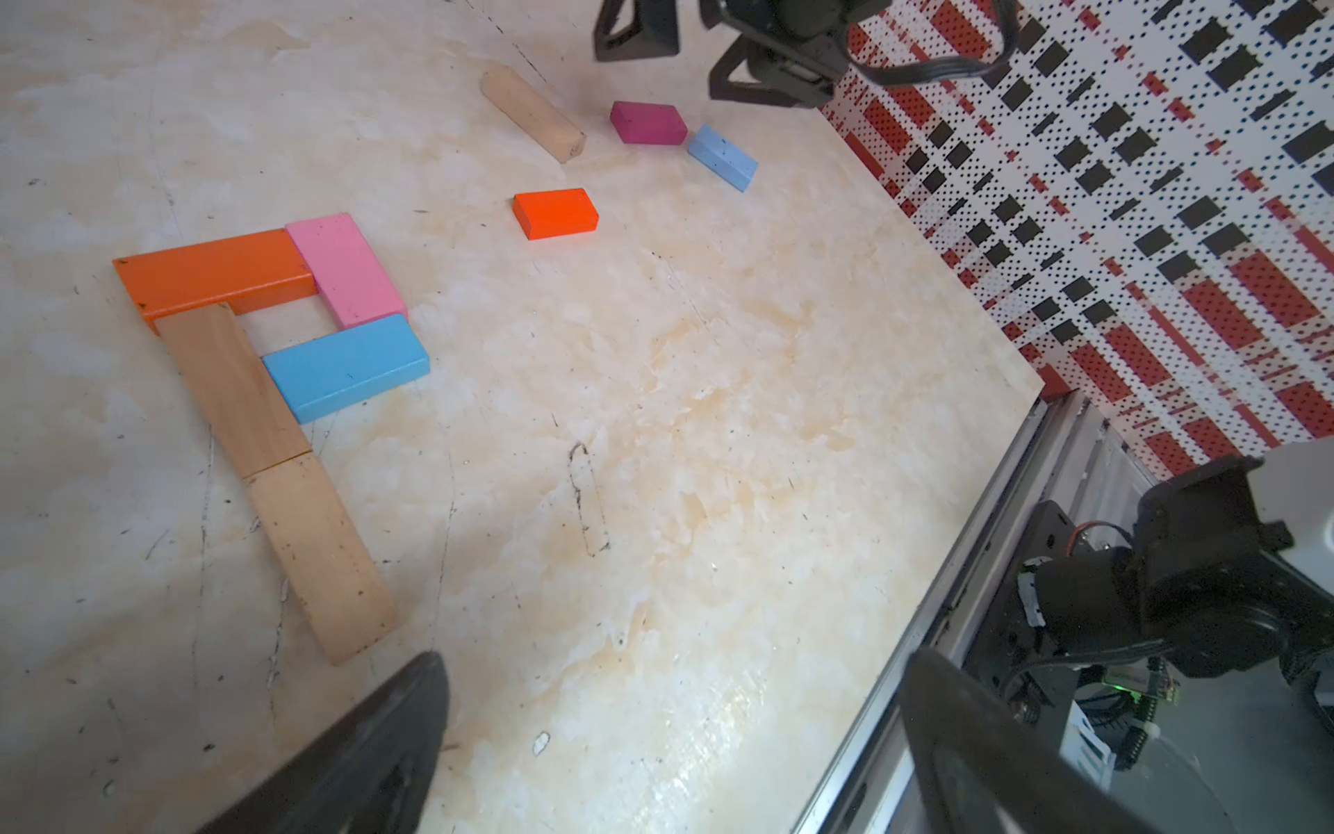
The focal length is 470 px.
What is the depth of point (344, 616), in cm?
17.3
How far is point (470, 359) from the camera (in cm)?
25.0
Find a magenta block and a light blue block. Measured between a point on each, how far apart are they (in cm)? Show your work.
Magenta block: pixel (648, 122), depth ≈ 38.5 cm
Light blue block: pixel (721, 157), depth ≈ 40.8 cm
Offset across the image ≈ 6.4 cm
Depth offset = 40.8 - 38.5 = 2.3 cm
Straight-line distance = sqrt(offset across the image^2 + depth offset^2) = sqrt(6.4^2 + 2.3^2) = 6.8 cm
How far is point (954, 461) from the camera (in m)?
0.385
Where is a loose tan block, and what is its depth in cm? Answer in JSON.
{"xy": [532, 112], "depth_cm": 33.2}
